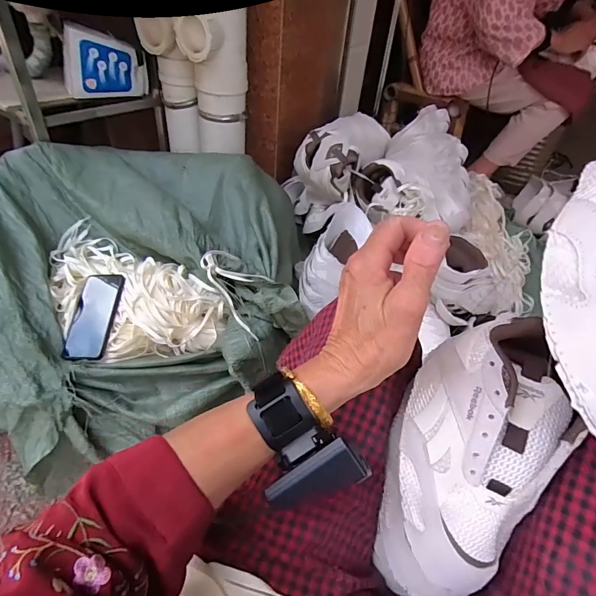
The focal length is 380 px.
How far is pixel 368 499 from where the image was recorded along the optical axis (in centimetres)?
34.1

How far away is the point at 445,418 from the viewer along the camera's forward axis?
11.93 inches

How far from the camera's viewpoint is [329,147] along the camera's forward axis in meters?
0.80

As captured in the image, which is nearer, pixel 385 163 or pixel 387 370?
pixel 387 370

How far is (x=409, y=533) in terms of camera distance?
29.4cm

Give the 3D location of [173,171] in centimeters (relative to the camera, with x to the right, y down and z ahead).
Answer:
(-28.5, -28.7, 87.6)

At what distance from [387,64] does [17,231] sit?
119.5 cm

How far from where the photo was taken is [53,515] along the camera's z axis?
8.89 inches

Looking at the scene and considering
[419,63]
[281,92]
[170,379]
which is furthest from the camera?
[419,63]

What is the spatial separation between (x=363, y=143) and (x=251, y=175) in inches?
12.89

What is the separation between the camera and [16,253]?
694 millimetres

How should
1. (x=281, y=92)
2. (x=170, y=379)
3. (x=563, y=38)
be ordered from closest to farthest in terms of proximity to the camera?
1. (x=170, y=379)
2. (x=281, y=92)
3. (x=563, y=38)

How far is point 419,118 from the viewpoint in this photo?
3.268ft

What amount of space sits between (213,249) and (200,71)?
0.41 metres

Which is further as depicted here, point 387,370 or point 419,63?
point 419,63

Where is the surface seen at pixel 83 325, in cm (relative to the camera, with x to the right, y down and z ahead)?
(-37.8, 4.8, 67.7)

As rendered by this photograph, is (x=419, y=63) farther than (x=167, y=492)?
Yes

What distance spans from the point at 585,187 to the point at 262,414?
0.24 metres

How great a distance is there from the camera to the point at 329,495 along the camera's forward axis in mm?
331

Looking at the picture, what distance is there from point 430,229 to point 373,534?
281 millimetres

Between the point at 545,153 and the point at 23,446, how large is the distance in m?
1.58

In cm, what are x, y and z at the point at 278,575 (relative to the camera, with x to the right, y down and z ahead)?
(-1.6, 21.9, 30.4)

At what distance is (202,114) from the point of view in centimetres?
89.3
